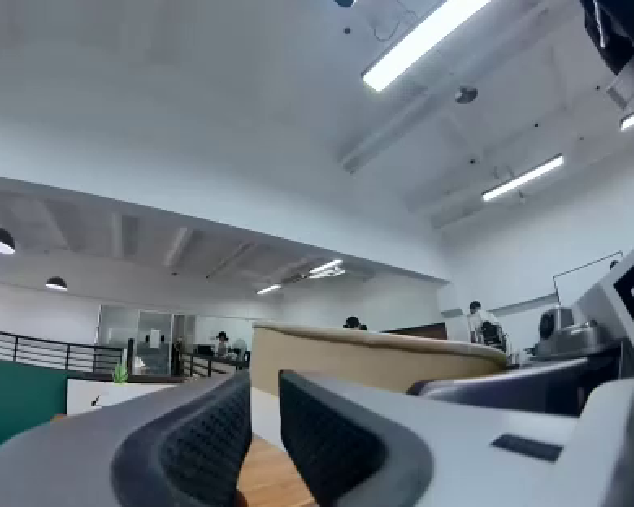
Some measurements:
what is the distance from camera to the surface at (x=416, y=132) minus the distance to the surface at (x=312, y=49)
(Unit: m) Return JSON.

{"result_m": 1.04}

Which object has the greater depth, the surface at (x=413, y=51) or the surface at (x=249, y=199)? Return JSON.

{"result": "surface at (x=249, y=199)"}

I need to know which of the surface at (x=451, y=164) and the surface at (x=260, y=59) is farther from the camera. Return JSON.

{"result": "surface at (x=451, y=164)"}

